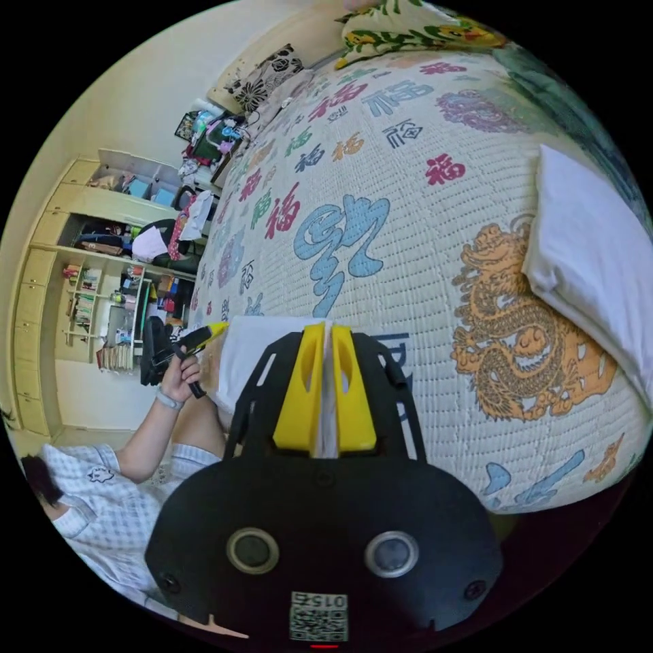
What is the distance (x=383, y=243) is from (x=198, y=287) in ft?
3.498

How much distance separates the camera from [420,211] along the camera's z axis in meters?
0.196

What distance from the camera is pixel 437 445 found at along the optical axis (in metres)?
0.161

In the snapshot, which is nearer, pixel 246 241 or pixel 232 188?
pixel 246 241

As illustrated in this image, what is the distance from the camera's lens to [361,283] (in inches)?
9.64

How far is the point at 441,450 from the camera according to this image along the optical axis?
0.157 m

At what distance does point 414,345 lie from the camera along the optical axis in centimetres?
19.4

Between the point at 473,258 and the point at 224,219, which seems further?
the point at 224,219

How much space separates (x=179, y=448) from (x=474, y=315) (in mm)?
854

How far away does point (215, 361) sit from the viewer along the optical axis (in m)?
0.575

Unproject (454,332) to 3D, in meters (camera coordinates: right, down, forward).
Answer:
(0.129, 0.001, 0.167)

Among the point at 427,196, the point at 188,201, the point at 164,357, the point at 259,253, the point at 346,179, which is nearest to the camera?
the point at 427,196

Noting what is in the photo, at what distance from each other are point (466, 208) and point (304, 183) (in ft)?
1.157

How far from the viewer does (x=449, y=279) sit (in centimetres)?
17.4

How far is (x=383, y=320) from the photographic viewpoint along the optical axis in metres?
0.221

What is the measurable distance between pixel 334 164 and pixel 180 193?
228.5 centimetres

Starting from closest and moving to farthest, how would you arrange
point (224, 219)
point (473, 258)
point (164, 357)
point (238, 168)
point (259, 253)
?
point (473, 258) < point (259, 253) < point (164, 357) < point (224, 219) < point (238, 168)

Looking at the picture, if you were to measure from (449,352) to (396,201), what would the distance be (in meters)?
0.209

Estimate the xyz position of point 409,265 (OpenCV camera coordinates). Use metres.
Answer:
(0.097, -0.078, 0.205)

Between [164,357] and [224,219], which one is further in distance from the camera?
[224,219]

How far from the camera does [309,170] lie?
1.168 feet

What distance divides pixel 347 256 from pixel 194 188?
263.7 cm

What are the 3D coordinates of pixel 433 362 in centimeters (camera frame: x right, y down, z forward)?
(11.1, 3.2, 17.9)
